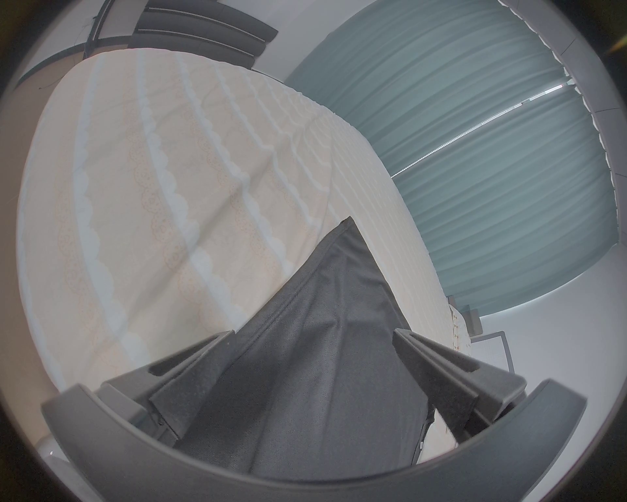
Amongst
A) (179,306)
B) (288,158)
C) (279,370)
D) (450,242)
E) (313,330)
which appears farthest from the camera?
(450,242)

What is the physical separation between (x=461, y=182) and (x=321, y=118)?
128.9cm

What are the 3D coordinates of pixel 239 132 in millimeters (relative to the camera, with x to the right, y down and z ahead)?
(-108, -175, 206)

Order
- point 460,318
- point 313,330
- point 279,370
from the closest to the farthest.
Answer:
1. point 279,370
2. point 313,330
3. point 460,318

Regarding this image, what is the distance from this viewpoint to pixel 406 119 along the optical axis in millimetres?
1070

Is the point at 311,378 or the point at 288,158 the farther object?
the point at 288,158

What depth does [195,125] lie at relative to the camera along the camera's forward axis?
15.5 cm

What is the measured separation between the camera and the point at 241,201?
6.70 inches

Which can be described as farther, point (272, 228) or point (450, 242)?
point (450, 242)

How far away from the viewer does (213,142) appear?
0.17 metres

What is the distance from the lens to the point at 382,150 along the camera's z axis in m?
1.28

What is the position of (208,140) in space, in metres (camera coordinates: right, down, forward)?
(-0.128, -0.137, 0.164)

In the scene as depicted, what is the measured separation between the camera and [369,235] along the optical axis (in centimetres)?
37.0

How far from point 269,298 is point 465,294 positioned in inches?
76.88

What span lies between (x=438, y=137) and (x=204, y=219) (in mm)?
1659

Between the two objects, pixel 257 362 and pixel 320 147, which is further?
pixel 320 147

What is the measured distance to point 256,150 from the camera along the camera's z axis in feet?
0.71

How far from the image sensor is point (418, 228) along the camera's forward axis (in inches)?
53.63

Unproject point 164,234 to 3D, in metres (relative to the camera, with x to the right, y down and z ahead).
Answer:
(-0.117, -0.014, 0.107)

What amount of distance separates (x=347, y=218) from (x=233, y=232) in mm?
218

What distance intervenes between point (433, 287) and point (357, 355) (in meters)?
0.83

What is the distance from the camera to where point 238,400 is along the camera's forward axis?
9.0 centimetres

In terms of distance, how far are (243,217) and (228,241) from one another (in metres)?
0.03
